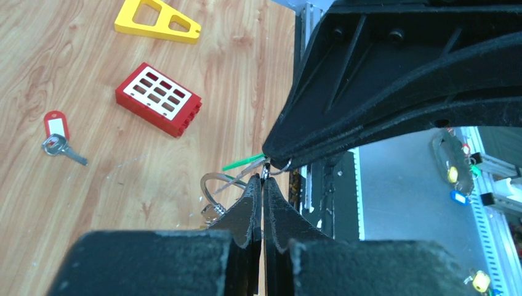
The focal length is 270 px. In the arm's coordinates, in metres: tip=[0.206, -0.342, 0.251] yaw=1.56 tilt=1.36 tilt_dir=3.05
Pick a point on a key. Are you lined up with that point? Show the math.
Key: at (55, 132)
Where the gripper would land if lowered straight down: (263, 181)
Gap right in the image ≈ -0.190 m
Gap up in the image ≈ 0.111 m
Image right, in the arm's axes = (cos(yaw), sin(yaw)) = (cos(1.56), sin(1.56)) = (0.011, 1.000)
Image up, in the arm's axes = (-sin(yaw), cos(yaw)) = (-1.000, 0.011)
Move = gap right * image right + gap up * image up = -0.190 * (0.011, 1.000) + 0.111 * (-1.000, 0.011) = (-0.113, -0.189) m
Target = tip + move = (0.206, -0.342) + (-0.113, -0.189) = (0.093, -0.531) m
Distance to move = sqrt((-0.113)^2 + (-0.189)^2) = 0.220 m
Lined up (within 0.02 m)? 0.220 >= 0.02, so no
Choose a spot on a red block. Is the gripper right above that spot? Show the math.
Red block: at (159, 98)
Where the gripper would land if lowered straight down: (263, 181)
Gap right in the image ≈ -0.080 m
Gap up in the image ≈ 0.174 m
Image right, in the arm's axes = (cos(yaw), sin(yaw)) = (cos(1.56), sin(1.56)) = (0.011, 1.000)
Image up, in the arm's axes = (-sin(yaw), cos(yaw)) = (-1.000, 0.011)
Move = gap right * image right + gap up * image up = -0.080 * (0.011, 1.000) + 0.174 * (-1.000, 0.011) = (-0.175, -0.078) m
Target = tip + move = (0.206, -0.342) + (-0.175, -0.078) = (0.031, -0.420) m
Distance to move = sqrt((-0.175)^2 + (-0.078)^2) = 0.192 m
Lined up (within 0.02 m)? 0.192 >= 0.02, so no
